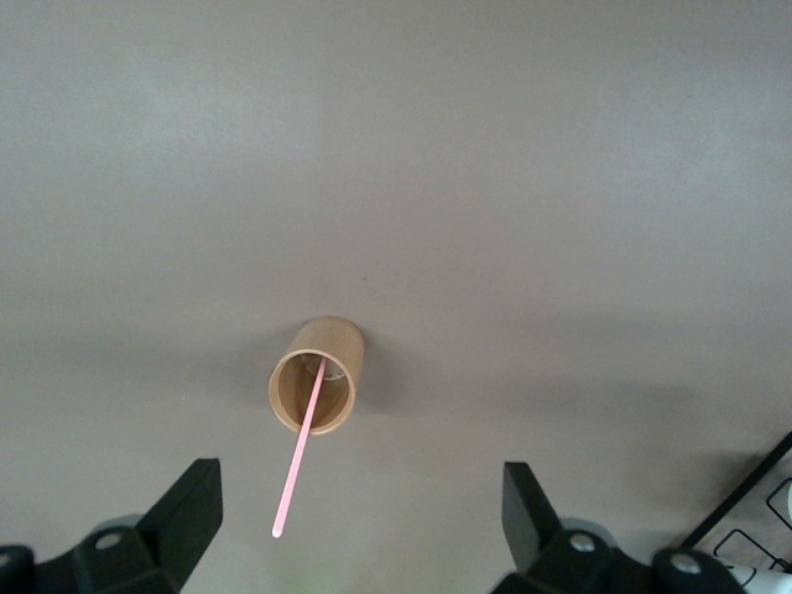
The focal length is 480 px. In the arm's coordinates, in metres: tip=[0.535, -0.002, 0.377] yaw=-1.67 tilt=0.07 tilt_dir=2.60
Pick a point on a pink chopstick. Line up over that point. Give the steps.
Pink chopstick: pixel (281, 514)
Spot straight below the gripper: (396, 290)
Gap right in the image ≈ -0.086 m
Gap up in the image ≈ -0.142 m
Image right, in the arm's axes = (cos(yaw), sin(yaw)) = (cos(-1.67), sin(-1.67)) = (-0.099, -0.995)
Image up, in the arm's axes = (-sin(yaw), cos(yaw)) = (0.995, -0.099)
Move = gap right × image right + gap up × image up = -0.086 × (-0.099, -0.995) + (-0.142) × (0.995, -0.099) = (-0.133, 0.100) m
Target = tip + move = (0.535, -0.002) + (-0.133, 0.100) = (0.402, 0.098) m
Distance to move = √((-0.133)² + 0.100²) = 0.166 m
Lined up to begin with (within 0.02 m)? 0.166 ≥ 0.02, so no
